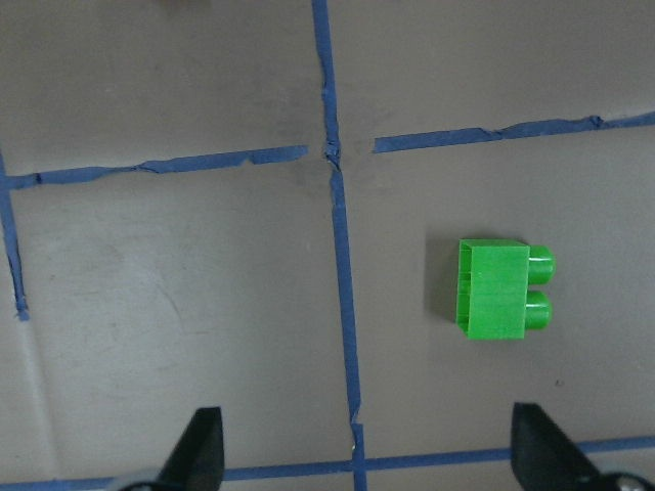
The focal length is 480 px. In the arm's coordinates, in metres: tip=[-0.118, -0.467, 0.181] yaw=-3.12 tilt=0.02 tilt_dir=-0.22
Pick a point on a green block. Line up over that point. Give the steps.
Green block: at (496, 306)
Spot straight below the gripper: (351, 297)
Gap right in the image ≈ 0.094 m
Gap up in the image ≈ -0.001 m
Image right, in the arm's axes = (cos(yaw), sin(yaw)) = (cos(-3.12), sin(-3.12)) = (-1.000, -0.022)
Image up, in the arm's axes = (-sin(yaw), cos(yaw)) = (0.022, -1.000)
Move = gap right × image right + gap up × image up = 0.094 × (-1.000, -0.022) + (-0.001) × (0.022, -1.000) = (-0.094, -0.001) m
Goal = tip + move = (-0.118, -0.467) + (-0.094, -0.001) = (-0.212, -0.468) m
Distance to move = √((-0.094)² + (-0.001)²) = 0.094 m
Lined up before moving (within 0.02 m)? 0.094 ≥ 0.02, so no
